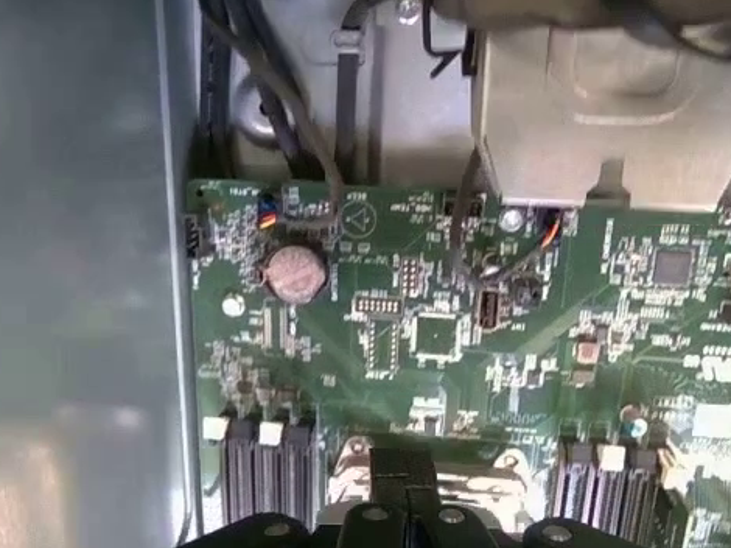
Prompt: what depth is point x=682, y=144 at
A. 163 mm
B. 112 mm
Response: B. 112 mm

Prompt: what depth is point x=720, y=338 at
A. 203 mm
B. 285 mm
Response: A. 203 mm

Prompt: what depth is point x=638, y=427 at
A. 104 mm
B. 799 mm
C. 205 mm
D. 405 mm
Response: C. 205 mm

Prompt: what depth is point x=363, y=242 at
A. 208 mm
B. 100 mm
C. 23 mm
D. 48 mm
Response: A. 208 mm

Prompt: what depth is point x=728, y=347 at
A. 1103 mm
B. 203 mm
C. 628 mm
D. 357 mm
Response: B. 203 mm

